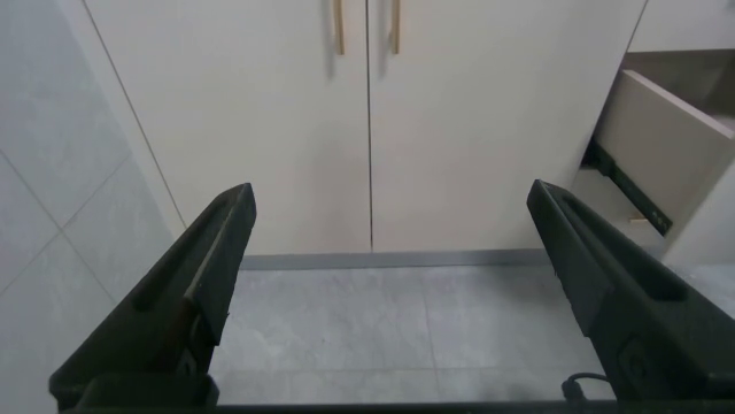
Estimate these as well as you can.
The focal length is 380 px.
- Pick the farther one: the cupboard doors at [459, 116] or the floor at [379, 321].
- The floor
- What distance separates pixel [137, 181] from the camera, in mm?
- 724 millimetres
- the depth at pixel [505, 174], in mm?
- 747 millimetres
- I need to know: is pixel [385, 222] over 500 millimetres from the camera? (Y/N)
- Y
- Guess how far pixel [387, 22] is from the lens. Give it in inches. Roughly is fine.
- 22 inches
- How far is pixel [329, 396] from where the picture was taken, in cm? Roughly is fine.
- 77 centimetres
